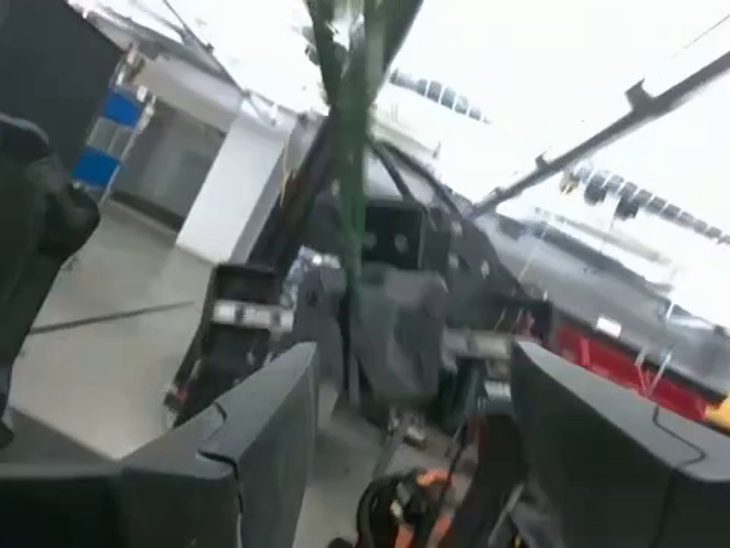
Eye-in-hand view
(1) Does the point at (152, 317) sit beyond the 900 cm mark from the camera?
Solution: No
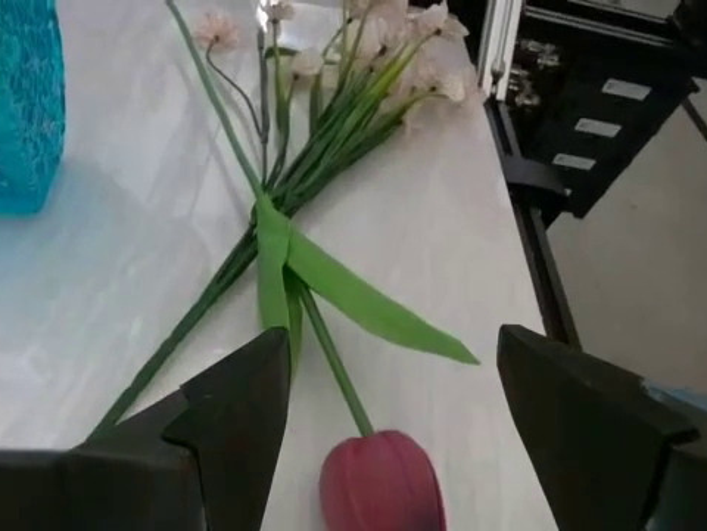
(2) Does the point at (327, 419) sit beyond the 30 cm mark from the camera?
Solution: No
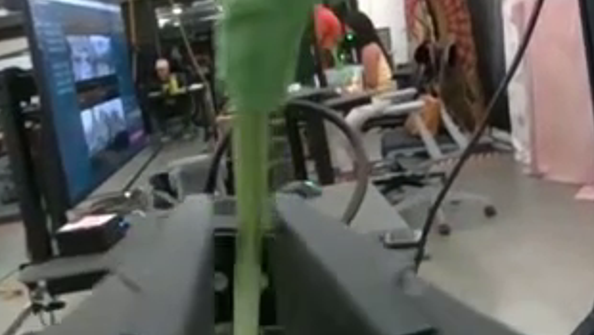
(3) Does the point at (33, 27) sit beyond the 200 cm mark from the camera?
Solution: No
